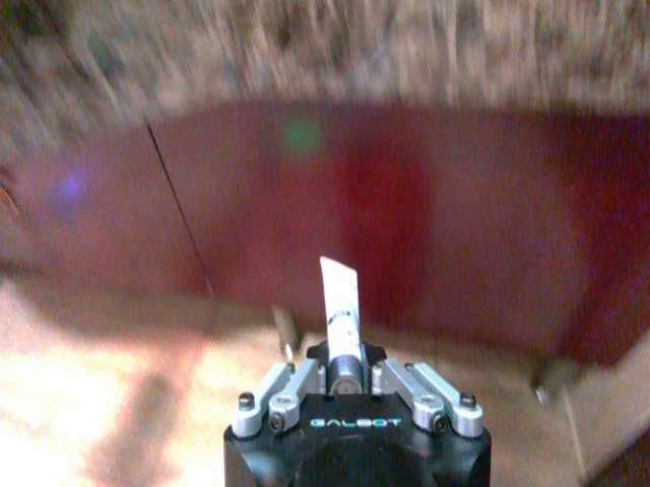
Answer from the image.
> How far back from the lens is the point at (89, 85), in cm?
33.6 cm
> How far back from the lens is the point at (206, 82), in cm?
36.0 cm
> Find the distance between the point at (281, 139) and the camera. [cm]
42.6 cm
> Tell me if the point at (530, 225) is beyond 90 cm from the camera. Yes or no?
No
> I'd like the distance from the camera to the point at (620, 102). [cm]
30.0 cm
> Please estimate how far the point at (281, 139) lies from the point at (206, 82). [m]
0.103 m
